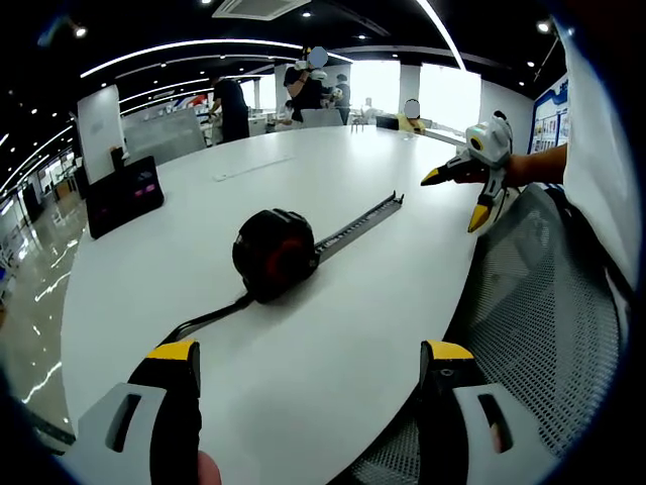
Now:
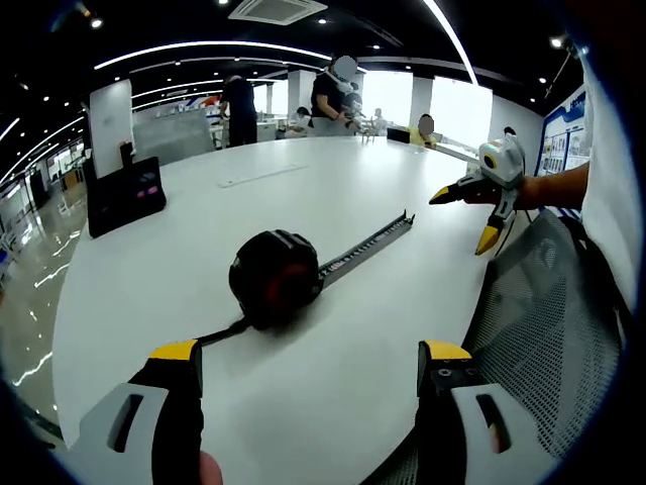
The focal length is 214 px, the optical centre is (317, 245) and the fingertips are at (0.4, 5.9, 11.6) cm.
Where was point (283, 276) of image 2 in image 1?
[281, 249]
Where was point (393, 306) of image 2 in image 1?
[387, 278]
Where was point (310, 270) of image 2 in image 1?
[306, 244]
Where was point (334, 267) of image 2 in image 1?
[329, 243]
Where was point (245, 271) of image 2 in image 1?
[247, 247]
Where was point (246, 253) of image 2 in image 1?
[247, 230]
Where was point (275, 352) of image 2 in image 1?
[277, 322]
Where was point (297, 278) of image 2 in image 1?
[294, 250]
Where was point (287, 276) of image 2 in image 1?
[285, 249]
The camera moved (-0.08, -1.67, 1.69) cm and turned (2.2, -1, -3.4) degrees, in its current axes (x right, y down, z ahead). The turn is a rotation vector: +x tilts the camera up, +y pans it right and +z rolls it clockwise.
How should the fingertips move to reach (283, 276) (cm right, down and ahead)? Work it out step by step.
In image 1: (281, 249)
Lens distortion: small
With the camera's turn undone = (281, 249) rotated by (-2.2, 1, 3.4) degrees = (284, 255)
Shift in y = 255 - 276 = -21 px
Pixels from centre = 255 - 245 = 10 px
Depth = (focal length × move down - pixels from centre × move ahead) / shift = (214 × (-1.67) - 10 × 1.69) / (-21) = (-357.38 - 16.9) / (-21) = -374.28 / (-21) = 17.8 cm
Right of the camera = (x - centre x) × depth / focal length = (283 - 317) × 17.8 / 214 = -2.8 cm
Down from the camera = (y - centre y) × depth / focal length = (276 - 245) × 17.8 / 214 = 2.6 cm
Offset = (right, down, depth) - fingertips = (-2.8, 2.6, 17.8) - (0.4, 5.9, 11.6) = (-3.2, -3.3, 6.2) cm
If I closed now, would that point be between the fingertips? no
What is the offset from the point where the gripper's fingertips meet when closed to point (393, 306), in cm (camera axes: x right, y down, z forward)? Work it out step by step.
In image 1: (387, 278)
Lens distortion: too large to triangulate
Depth by eye ≈ 23.0 cm
Right of the camera ≈ 8.8 cm
Down from the camera ≈ 7.1 cm
Offset = (right, down, depth) - fingertips = (8.8, 7.1, 23.0) - (0.4, 5.9, 11.6) = (8.4, 1.2, 11.4) cm
If I closed now, would that point be between the fingertips? no
